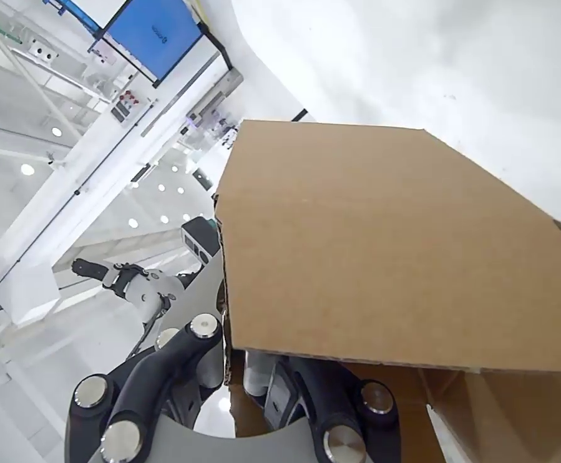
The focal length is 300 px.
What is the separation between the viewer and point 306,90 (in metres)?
0.543

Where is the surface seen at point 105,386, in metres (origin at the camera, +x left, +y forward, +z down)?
(0.043, 0.068, 0.038)

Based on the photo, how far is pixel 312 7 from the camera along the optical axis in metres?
0.316

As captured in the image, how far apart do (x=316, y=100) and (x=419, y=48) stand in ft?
1.061

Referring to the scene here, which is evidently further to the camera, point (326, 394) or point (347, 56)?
point (347, 56)

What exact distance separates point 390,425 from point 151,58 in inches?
138.61

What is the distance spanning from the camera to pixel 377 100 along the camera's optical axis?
36.8 cm

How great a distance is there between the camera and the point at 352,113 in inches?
18.28

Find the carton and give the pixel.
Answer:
[394,243]

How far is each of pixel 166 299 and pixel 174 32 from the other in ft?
10.699

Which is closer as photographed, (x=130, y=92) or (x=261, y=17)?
(x=261, y=17)

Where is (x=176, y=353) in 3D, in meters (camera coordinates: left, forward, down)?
(0.028, 0.078, 0.033)

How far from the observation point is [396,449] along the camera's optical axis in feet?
0.208

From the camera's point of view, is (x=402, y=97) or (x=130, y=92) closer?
(x=402, y=97)

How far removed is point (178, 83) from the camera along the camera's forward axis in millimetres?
3155

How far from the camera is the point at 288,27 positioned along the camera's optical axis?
39.4 centimetres

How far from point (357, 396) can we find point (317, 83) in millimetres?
491

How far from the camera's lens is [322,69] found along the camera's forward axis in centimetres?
42.0
